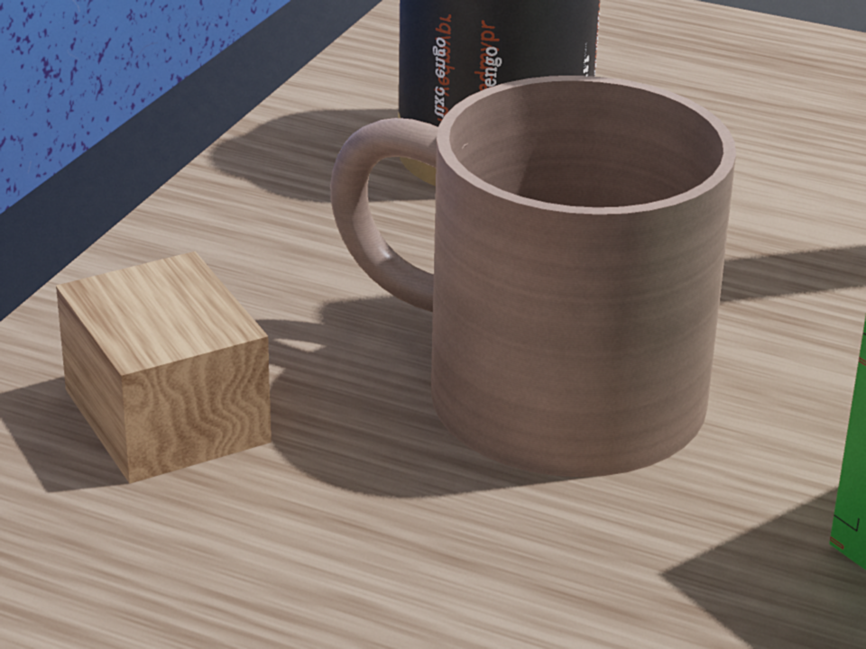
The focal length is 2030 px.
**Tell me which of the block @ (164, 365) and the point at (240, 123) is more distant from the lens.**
the point at (240, 123)

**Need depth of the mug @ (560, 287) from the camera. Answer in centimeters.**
roughly 48.2 cm

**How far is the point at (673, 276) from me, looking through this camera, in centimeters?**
roughly 48.6 cm

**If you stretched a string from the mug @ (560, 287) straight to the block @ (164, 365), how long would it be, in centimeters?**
roughly 9.8 cm

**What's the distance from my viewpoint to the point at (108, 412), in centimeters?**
roughly 50.6 cm

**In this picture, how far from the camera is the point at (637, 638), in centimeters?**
roughly 46.0 cm

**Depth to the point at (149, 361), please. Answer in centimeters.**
roughly 49.3 cm

